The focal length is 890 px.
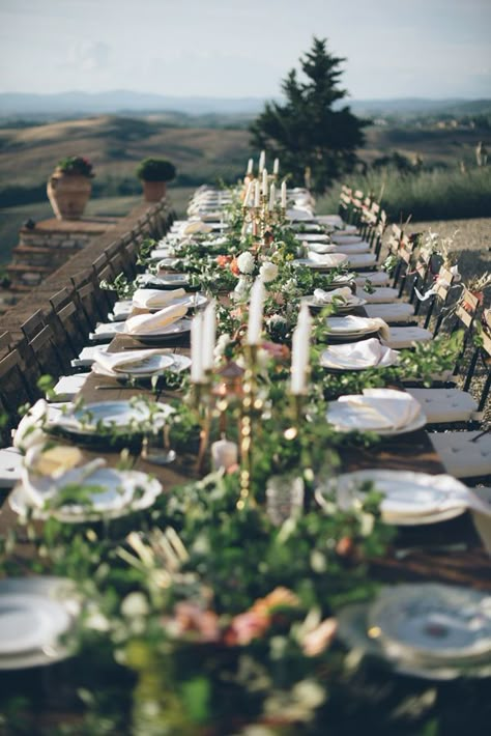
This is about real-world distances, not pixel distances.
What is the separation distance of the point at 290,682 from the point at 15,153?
35.2 meters

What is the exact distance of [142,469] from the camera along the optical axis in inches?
122

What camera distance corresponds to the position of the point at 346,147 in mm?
20953

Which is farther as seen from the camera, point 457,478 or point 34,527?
point 457,478

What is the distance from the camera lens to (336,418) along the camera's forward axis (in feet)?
11.2

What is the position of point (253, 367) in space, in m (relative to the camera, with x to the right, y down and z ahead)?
(0.02, 0.00, 2.60)

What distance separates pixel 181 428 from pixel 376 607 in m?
1.31

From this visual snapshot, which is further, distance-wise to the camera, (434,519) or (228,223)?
(228,223)

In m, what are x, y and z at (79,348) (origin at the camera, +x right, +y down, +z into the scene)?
(-1.32, -0.15, 7.05)

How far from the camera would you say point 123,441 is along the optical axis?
10.9 ft

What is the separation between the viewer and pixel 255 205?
21.9ft

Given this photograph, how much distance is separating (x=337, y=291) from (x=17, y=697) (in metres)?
3.85

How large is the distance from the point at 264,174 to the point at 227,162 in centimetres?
3093

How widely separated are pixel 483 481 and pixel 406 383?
102cm

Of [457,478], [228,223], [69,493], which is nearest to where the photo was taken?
[69,493]

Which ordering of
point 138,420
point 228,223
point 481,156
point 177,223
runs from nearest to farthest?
point 138,420 < point 228,223 < point 177,223 < point 481,156

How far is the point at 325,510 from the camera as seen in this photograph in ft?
7.96

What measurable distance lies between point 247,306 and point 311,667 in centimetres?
292

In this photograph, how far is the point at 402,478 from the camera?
113 inches

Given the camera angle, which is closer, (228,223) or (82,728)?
(82,728)

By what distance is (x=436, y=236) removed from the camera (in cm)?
662

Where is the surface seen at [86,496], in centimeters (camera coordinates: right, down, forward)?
(-47, 37, 260)

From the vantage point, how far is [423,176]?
15758 millimetres
